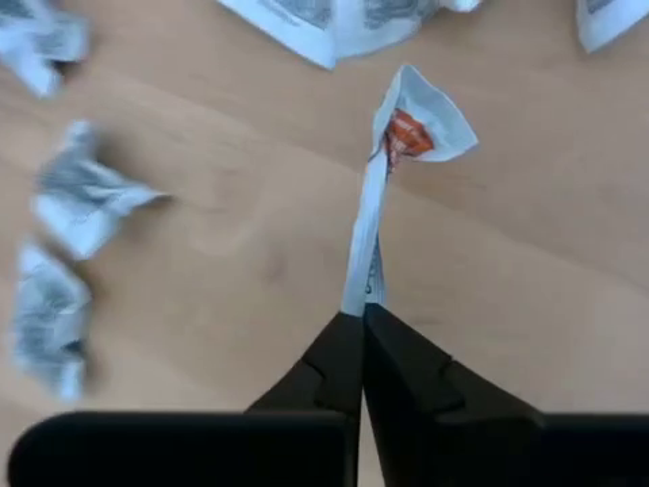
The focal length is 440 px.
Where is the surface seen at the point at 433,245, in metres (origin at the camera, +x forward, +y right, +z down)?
(0.138, 0.034, 0.001)

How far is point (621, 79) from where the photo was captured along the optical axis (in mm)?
123

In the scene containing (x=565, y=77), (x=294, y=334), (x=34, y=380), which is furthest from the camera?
(x=34, y=380)

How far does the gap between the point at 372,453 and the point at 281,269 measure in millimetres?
71

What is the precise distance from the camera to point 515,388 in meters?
0.139

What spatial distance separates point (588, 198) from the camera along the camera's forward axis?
128 mm

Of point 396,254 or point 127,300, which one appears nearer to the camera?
point 396,254

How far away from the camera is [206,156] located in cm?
14.9

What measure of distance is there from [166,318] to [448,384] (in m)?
0.121

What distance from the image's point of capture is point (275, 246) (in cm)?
14.8

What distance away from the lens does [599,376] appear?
0.440ft

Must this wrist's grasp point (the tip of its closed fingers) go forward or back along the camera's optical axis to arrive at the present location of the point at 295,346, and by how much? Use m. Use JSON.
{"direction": "forward", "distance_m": 0.042}

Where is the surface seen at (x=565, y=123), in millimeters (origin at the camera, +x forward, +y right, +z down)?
(127, 69, -34)

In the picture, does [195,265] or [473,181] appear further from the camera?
[195,265]

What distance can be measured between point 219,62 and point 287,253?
66 millimetres

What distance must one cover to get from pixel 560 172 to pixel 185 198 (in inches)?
4.69

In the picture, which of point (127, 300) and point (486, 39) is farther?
point (127, 300)

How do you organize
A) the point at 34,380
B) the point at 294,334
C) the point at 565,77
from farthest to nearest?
the point at 34,380 → the point at 294,334 → the point at 565,77

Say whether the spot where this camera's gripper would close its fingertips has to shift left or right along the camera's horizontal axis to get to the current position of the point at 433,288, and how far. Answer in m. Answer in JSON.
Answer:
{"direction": "right", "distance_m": 0.026}

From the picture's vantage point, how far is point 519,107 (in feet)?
0.422

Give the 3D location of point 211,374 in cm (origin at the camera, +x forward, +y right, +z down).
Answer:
(15.9, -4.1, 4.7)

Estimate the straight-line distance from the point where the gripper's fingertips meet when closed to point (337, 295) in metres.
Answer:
0.037

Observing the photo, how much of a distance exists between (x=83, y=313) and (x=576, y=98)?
0.179 meters

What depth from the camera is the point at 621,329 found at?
131 mm

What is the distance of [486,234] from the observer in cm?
13.5

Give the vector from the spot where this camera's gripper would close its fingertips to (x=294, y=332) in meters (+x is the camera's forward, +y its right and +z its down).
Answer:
(0.042, -0.019, 0.011)
